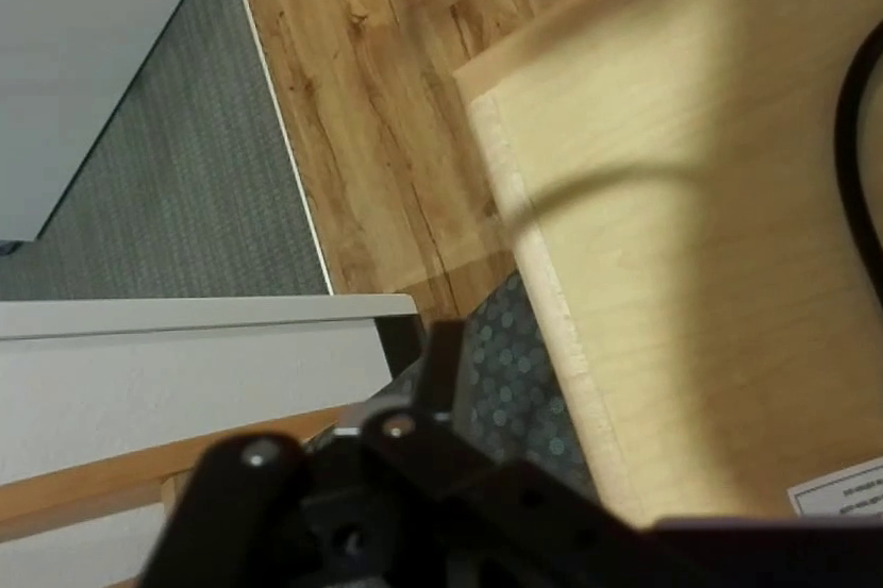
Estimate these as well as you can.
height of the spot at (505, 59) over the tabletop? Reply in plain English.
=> Its height is 0.000 meters.
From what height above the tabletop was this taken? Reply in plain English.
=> It's 0.296 meters up.
